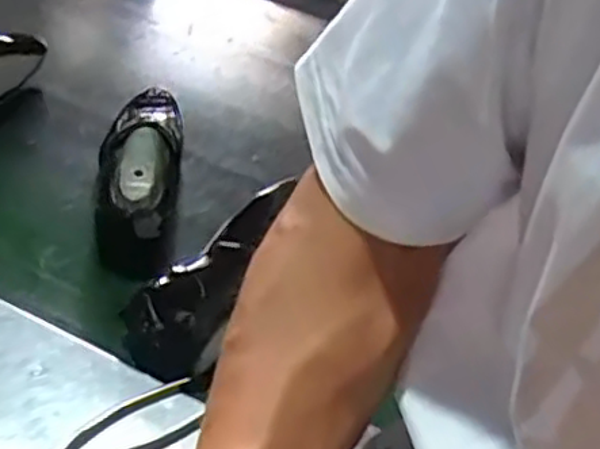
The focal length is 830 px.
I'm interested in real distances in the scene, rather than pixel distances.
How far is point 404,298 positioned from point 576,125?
154 millimetres

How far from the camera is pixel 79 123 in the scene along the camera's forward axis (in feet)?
3.369

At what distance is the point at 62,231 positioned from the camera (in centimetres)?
87.1

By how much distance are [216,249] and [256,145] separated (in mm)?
270

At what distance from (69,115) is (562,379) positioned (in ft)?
2.753

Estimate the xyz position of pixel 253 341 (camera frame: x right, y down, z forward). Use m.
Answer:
(-0.021, 0.053, 0.383)

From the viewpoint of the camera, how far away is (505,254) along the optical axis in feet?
1.427

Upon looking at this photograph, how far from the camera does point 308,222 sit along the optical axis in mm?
406

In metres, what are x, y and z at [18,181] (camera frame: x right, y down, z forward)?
(-0.320, -0.048, 0.917)

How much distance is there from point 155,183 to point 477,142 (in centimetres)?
52.1

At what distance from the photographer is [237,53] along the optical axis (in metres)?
1.185

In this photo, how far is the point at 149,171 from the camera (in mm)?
825

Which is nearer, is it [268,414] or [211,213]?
[268,414]

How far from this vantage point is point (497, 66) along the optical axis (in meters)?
0.316

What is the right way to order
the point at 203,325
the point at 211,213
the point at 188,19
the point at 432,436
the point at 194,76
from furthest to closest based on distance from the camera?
1. the point at 188,19
2. the point at 194,76
3. the point at 211,213
4. the point at 203,325
5. the point at 432,436

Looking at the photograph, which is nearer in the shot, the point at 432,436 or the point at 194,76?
the point at 432,436

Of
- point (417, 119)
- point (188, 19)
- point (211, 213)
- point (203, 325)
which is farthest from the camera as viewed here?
point (188, 19)

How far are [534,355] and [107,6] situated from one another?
1200 mm

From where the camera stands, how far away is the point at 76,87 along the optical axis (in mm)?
1097

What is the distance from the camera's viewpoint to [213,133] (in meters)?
1.016

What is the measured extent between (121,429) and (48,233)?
0.911 feet

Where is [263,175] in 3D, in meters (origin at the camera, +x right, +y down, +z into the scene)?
(-0.045, -0.061, 1.014)

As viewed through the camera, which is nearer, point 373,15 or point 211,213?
point 373,15
